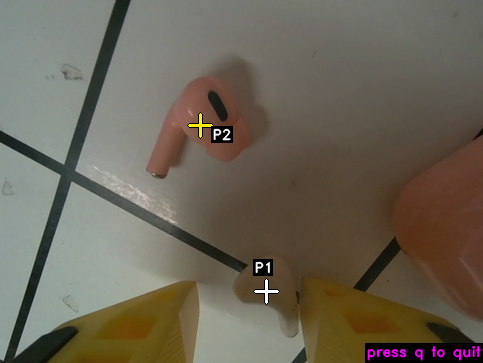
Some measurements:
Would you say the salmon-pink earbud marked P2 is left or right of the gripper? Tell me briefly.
Going by the photo, left.
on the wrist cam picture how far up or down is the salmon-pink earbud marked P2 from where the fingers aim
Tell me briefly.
A correction of 0.053 meters up.
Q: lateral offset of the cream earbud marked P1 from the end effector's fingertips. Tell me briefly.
My estimate is 0.006 meters to the right.
